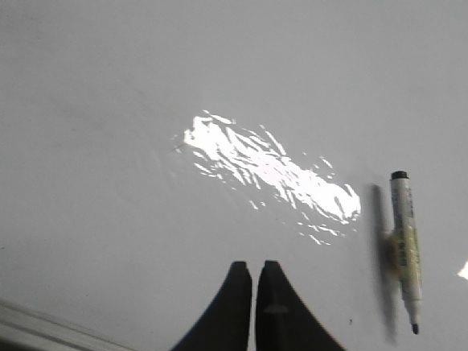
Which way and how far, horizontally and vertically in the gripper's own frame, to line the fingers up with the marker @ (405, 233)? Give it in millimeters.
You'd move 125 millimeters to the right and 86 millimeters down.
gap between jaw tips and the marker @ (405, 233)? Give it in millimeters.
I'd put it at 243 millimeters.
